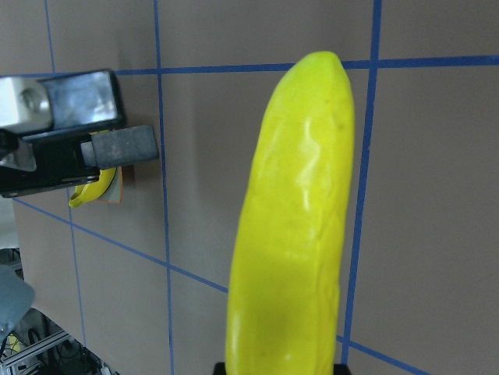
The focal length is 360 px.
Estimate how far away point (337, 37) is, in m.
0.462
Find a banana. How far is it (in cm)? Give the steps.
Location: (284, 273)
Endpoints: (243, 209), (344, 219)
Size in pixels = √((344 - 243)² + (219 - 209)²) = 101 px
Real size ≈ 3.8 cm
Depth = focal length · real size / size in pixels = 360 · 3.8 / 101 = 13.5 cm
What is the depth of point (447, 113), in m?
0.404
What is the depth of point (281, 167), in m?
0.128
